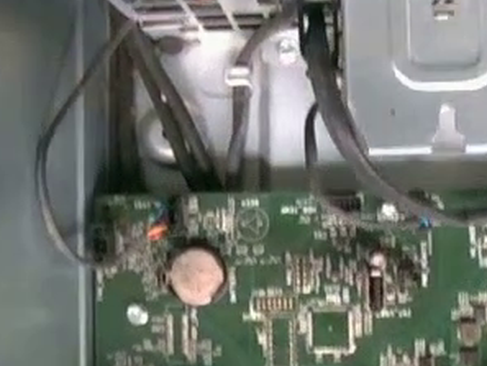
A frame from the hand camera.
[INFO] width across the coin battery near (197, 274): 2.2 centimeters
